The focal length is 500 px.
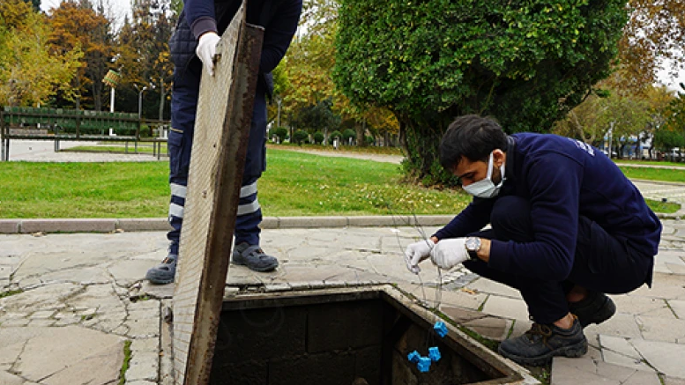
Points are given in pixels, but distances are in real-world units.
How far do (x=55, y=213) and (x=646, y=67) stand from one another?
17.9 metres

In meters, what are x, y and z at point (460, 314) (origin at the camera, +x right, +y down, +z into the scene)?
(0.67, 0.69, 2.84)

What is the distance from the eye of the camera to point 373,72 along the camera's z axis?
8.17 metres

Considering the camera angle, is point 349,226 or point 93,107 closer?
point 349,226

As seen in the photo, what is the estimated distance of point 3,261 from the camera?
3586 millimetres

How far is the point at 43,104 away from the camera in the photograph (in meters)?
31.4

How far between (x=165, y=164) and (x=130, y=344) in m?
8.73

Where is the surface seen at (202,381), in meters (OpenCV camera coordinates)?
(-0.43, 0.58, 1.59)

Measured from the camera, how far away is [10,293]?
9.58 feet

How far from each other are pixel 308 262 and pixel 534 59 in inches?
208

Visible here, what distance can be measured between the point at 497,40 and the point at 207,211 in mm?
6799

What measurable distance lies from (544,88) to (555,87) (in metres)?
0.18

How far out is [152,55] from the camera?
3453cm

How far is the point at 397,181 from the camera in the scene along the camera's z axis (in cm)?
1038

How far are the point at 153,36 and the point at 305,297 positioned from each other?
117ft

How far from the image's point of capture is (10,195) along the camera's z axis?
19.9 feet

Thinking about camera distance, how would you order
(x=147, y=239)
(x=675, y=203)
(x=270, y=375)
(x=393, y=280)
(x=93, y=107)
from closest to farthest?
1. (x=270, y=375)
2. (x=393, y=280)
3. (x=147, y=239)
4. (x=675, y=203)
5. (x=93, y=107)

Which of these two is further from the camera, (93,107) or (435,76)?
(93,107)

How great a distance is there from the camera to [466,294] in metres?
3.24

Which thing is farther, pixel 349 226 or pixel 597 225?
pixel 349 226

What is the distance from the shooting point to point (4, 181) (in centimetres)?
720

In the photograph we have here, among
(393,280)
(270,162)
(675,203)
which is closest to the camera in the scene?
(393,280)

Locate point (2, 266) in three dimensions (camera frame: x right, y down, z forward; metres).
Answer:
(-2.24, 0.48, 3.45)
